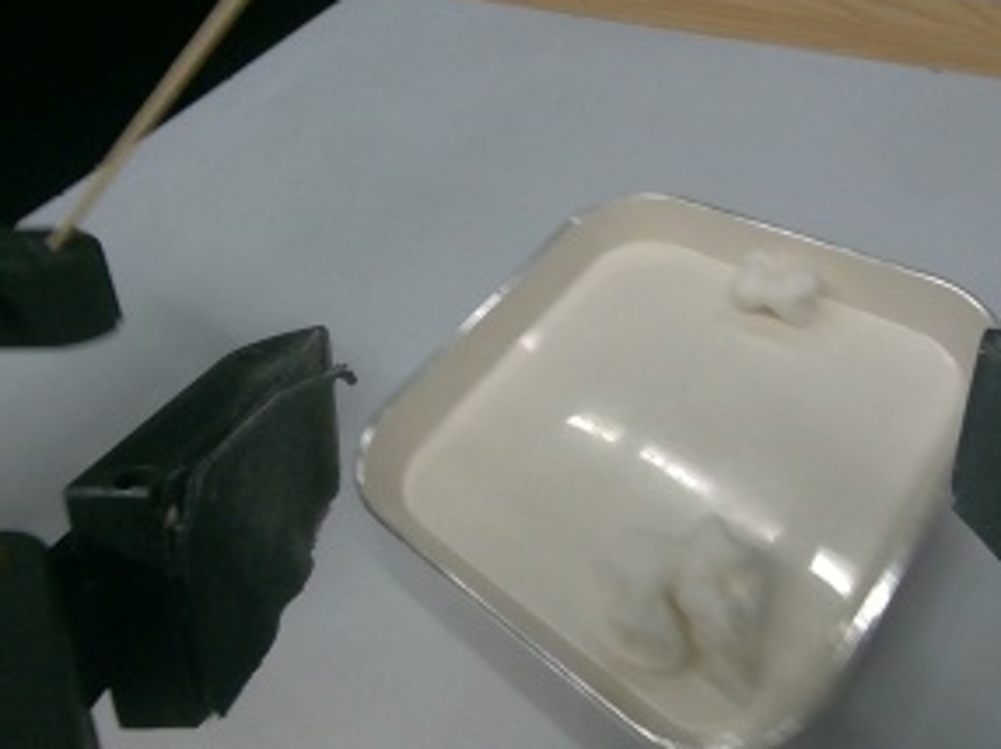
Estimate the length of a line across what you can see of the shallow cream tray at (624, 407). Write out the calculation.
Real span ≈ 14.8 cm
Edge pixels: (536, 649), (827, 246)
Apparent span = sqrt((827 - 536)^2 + (649 - 246)^2) = 497 px
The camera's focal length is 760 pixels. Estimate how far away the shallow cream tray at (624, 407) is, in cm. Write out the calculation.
Distance from the camera = focal length * real span / apparent span = 760 * 14.8 / 497 = 22.6 cm
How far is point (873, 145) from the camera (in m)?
0.294
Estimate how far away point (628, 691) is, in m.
0.184
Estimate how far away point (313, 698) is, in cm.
20.5
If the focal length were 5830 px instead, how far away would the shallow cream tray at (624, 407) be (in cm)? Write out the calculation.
Distance from the camera = focal length * real span / apparent span = 5830 * 14.8 / 497 = 173.6 cm
